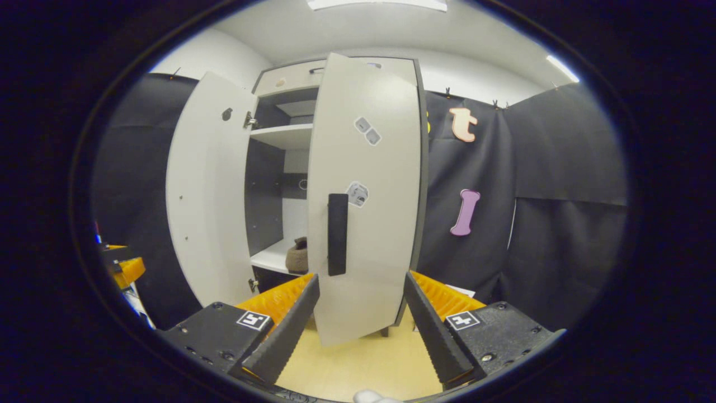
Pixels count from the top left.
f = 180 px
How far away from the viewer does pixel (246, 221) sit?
Estimated at 18.5 in.
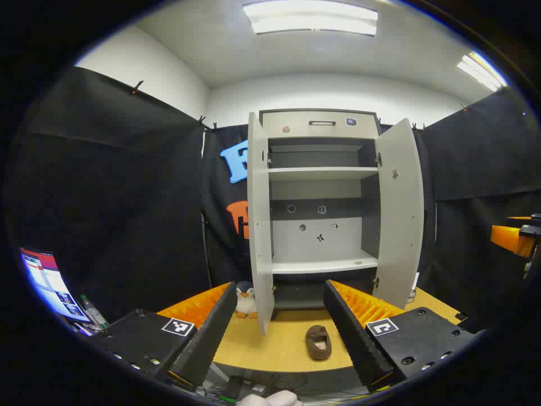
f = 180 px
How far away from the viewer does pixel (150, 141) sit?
Estimated at 28.7 in.
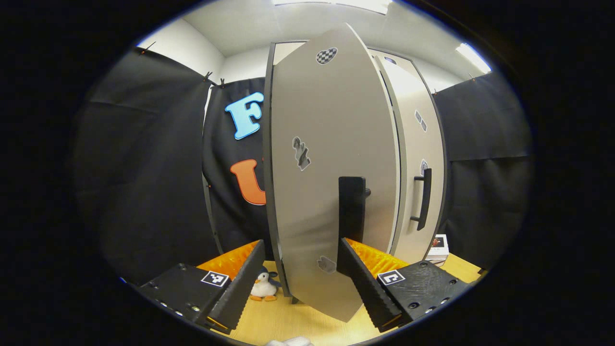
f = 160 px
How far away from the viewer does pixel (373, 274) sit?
Estimated at 2.9 in.
